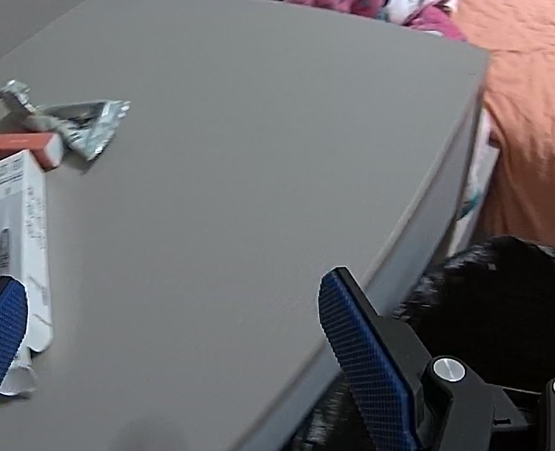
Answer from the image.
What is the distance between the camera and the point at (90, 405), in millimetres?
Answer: around 195 millimetres
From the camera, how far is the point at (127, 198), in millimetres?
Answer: around 274 millimetres
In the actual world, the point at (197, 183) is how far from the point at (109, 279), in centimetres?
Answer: around 8.0 centimetres
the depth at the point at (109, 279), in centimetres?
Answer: around 23.9 centimetres
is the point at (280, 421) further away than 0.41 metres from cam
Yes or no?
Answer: no
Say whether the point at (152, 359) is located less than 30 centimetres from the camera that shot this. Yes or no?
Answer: yes
